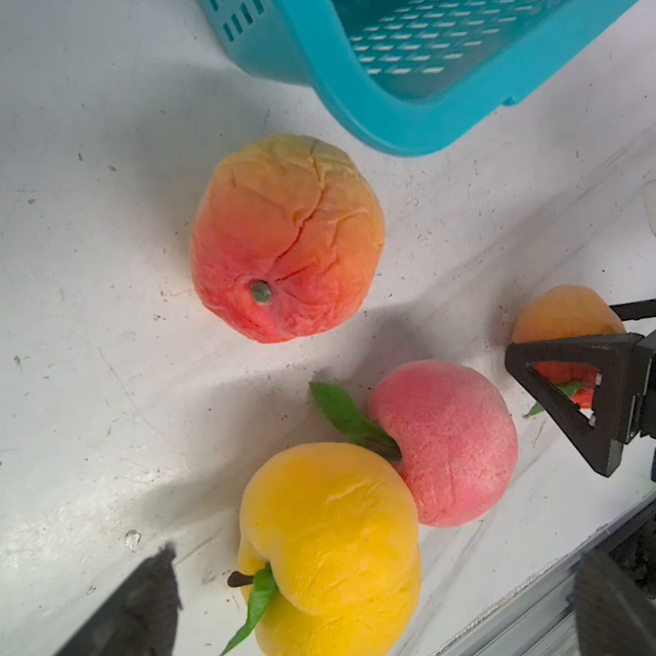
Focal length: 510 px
Planning a pinch grasp on the peach at (287, 227): how wide is it?

Probably around 6.1 cm.

